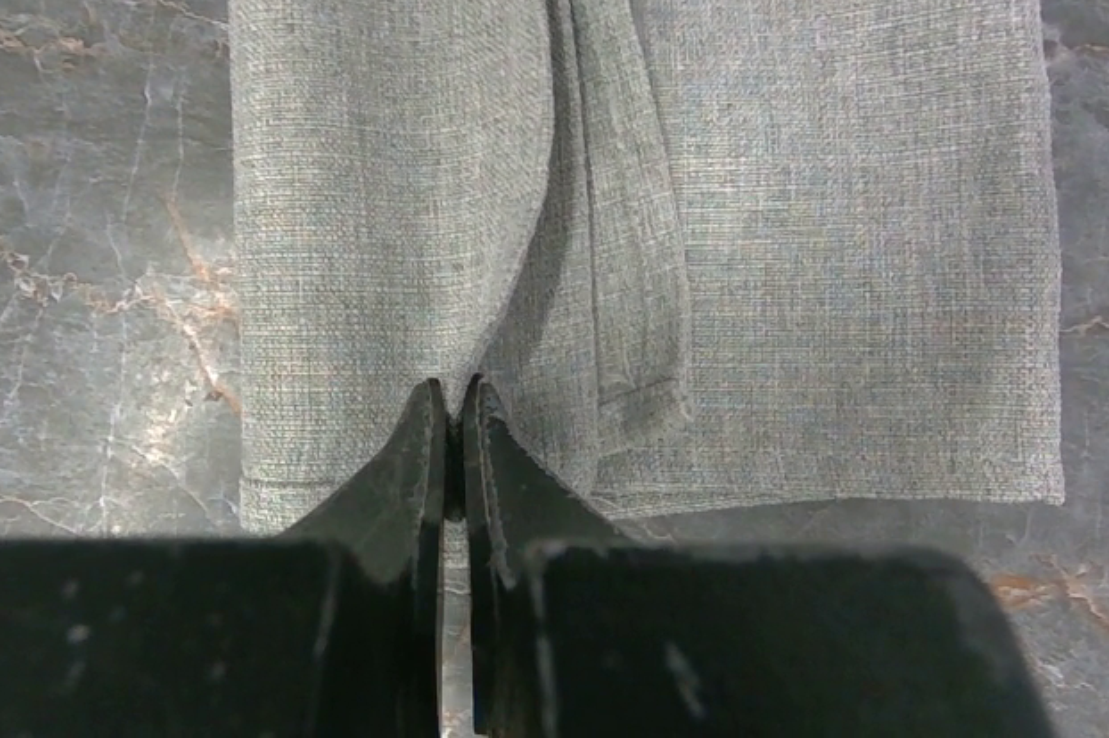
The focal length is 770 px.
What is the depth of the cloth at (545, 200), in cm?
16.2
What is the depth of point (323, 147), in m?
0.16
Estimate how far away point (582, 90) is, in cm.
16.5
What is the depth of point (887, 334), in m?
0.16
